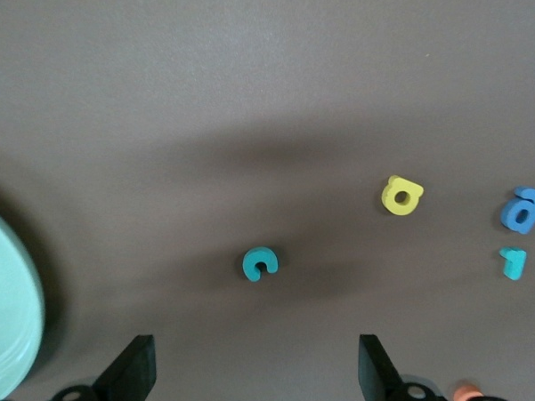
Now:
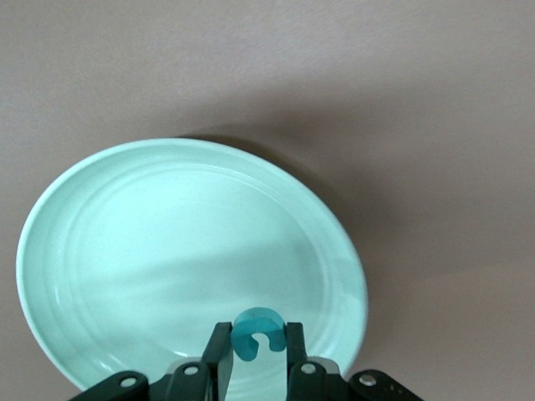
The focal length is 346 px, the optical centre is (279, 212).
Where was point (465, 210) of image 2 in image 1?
[137, 209]
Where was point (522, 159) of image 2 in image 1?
[172, 167]
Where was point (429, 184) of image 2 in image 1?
[100, 187]
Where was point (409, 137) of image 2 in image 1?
[73, 147]
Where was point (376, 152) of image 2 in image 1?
[47, 160]
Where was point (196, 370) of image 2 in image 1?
on the gripper
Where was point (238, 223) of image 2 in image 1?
out of view
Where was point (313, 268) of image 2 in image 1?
[5, 261]
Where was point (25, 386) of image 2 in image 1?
out of view
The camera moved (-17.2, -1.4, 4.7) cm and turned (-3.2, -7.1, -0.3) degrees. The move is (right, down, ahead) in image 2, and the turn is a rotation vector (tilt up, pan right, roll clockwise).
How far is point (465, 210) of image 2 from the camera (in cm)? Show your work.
In image 1: (137, 209)
Lens distortion: small
With the camera's turn undone = (137, 209) rotated by (3.2, 7.1, 0.3) degrees = (185, 190)
Parallax in x = 185 - 465 = -280 px
Pixels from centre = 185 - 279 = -94 px
Depth = (focal length × move right - pixels from centre × move ahead) / parallax = (346 × (-17.2) - (-94) × 4.7) / (-280) = (-5951.2 - (-441.8)) / (-280) = -5509.4 / (-280) = 19.7 cm
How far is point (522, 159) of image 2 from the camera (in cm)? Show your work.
In image 1: (172, 167)
Lens distortion: small
With the camera's turn undone = (172, 167) rotated by (3.2, 7.1, 0.3) degrees = (217, 148)
Parallax in x = 217 - 522 = -305 px
Pixels from centre = 217 - 279 = -62 px
Depth = (focal length × move right - pixels from centre × move ahead) / parallax = (346 × (-17.2) - (-62) × 4.7) / (-305) = (-5951.2 - (-291.4)) / (-305) = -5659.8 / (-305) = 18.6 cm
